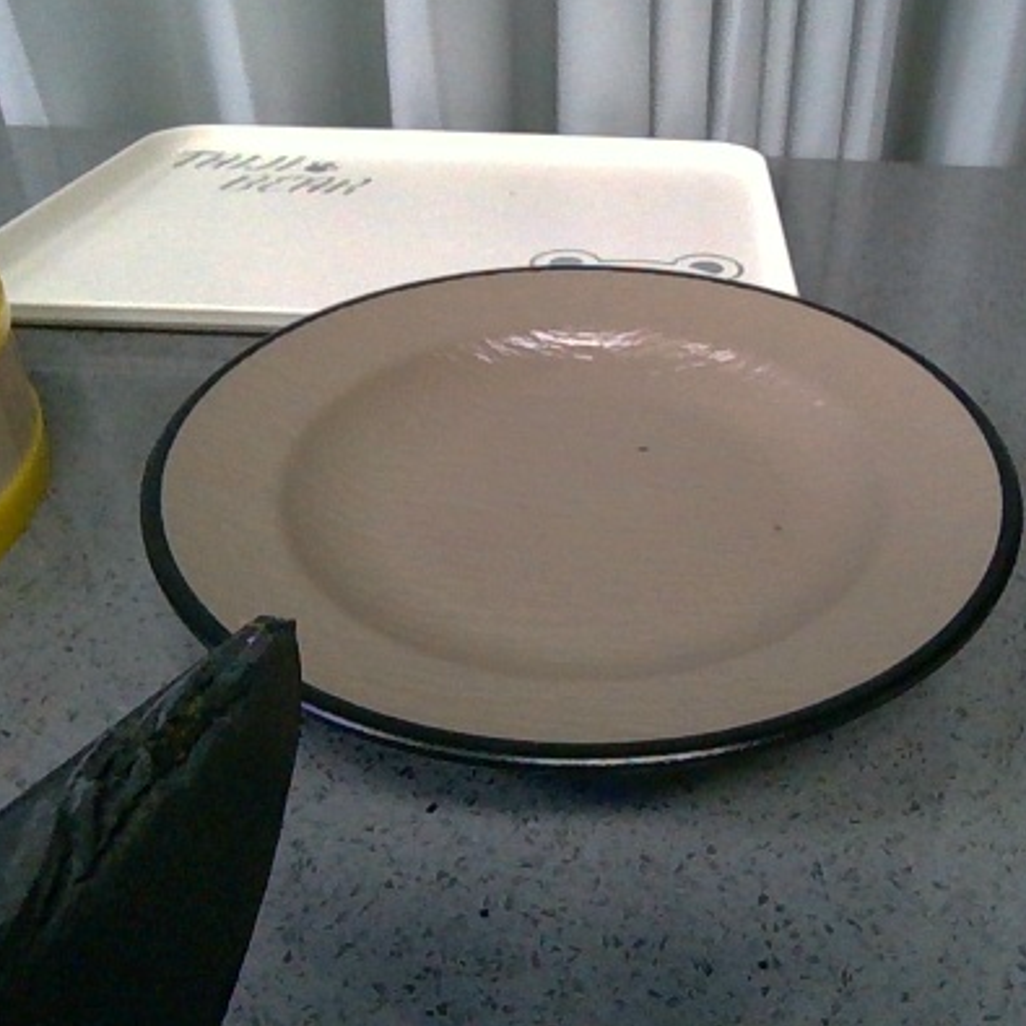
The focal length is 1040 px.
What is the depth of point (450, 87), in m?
0.664
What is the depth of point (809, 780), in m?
0.236
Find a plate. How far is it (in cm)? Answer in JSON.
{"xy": [580, 515], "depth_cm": 30.0}
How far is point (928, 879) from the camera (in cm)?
21.5
